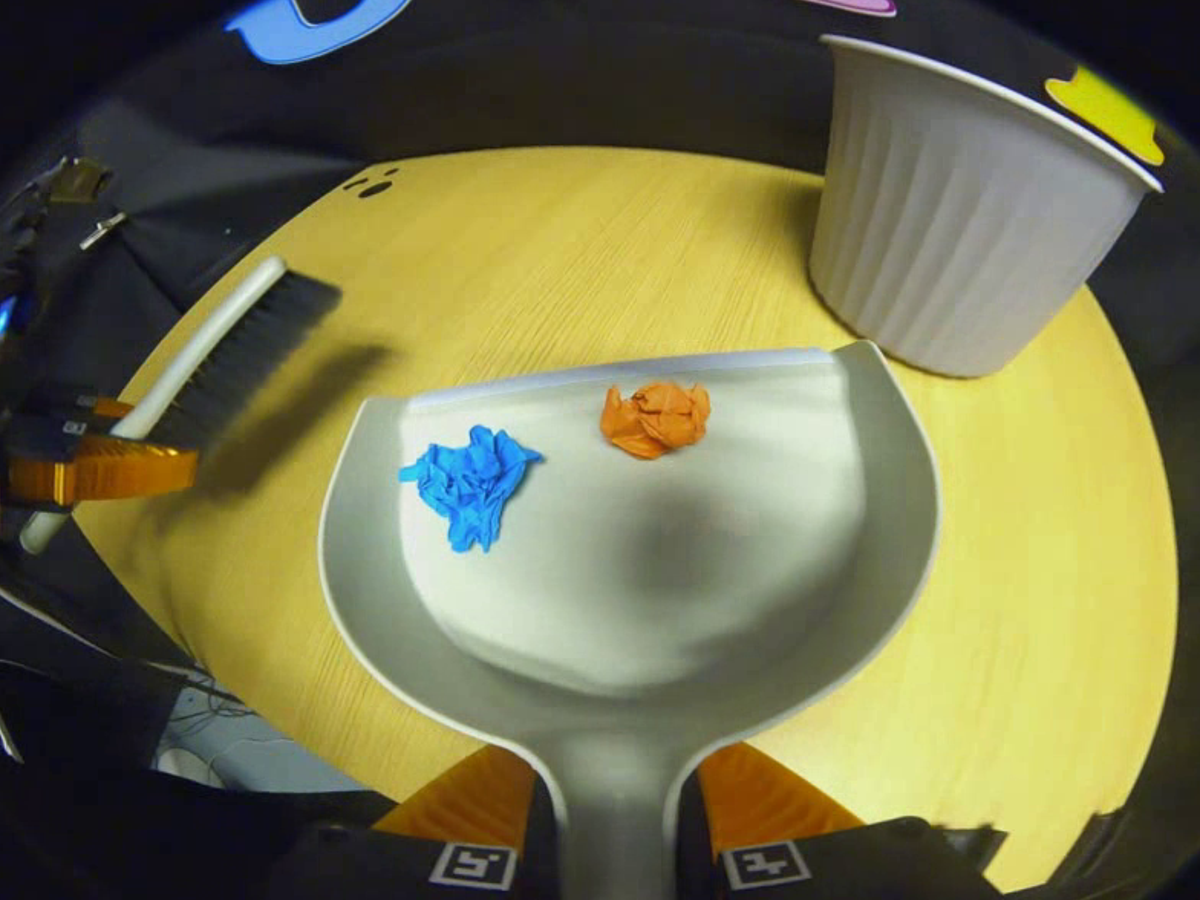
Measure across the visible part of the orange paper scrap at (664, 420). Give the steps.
Physical span ≈ 3.5 cm
Edge pixels: (602, 420), (706, 420)
Apparent span = 706 - 602 = 104 px
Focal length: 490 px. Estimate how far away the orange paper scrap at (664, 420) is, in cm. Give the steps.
Distance = focal length × physical span / apparent span = 490 × 3.5 / 104 = 16.5 cm
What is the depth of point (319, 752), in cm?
17.1
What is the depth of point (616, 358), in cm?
24.6
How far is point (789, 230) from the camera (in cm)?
29.3
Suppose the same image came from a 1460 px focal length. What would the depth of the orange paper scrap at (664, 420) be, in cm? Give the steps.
Distance = focal length × physical span / apparent span = 1460 × 3.5 / 104 = 49.1 cm
